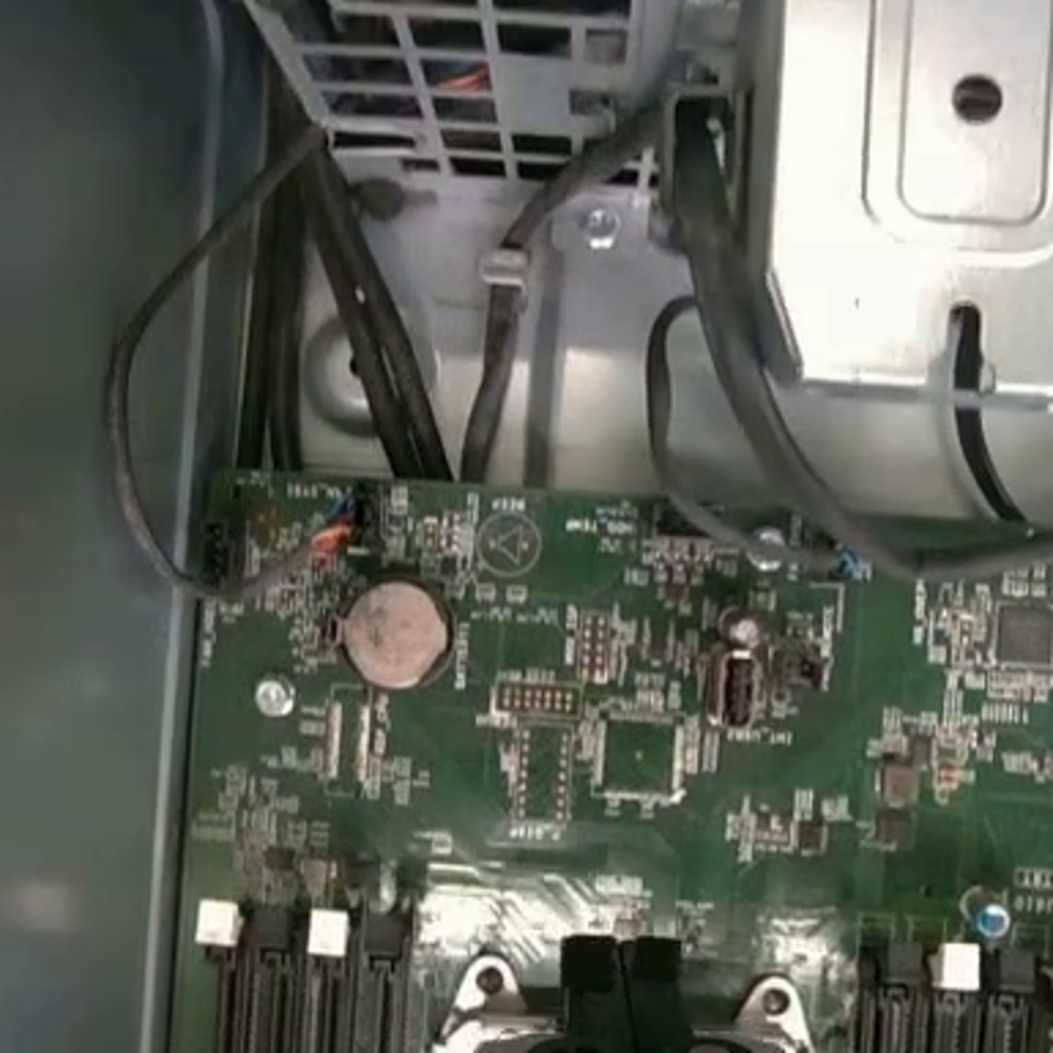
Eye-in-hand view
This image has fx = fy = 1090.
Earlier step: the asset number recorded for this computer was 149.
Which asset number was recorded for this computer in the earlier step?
The recorded asset number was 149.
Estimate the distance that separates the object at x=977, y=140 and the round silver coin battery at x=397, y=627.
12.9 cm
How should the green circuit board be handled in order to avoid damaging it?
It should be held by its edges, without pressing on the small components mounted on it.
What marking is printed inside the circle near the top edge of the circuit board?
A triangle is printed inside the circle.
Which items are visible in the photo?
Circuit board, coin battery, dark cables, memory slots, metal casing, screws
Determine the physical width of the round silver coin battery at x=397, y=627.
2.0 cm
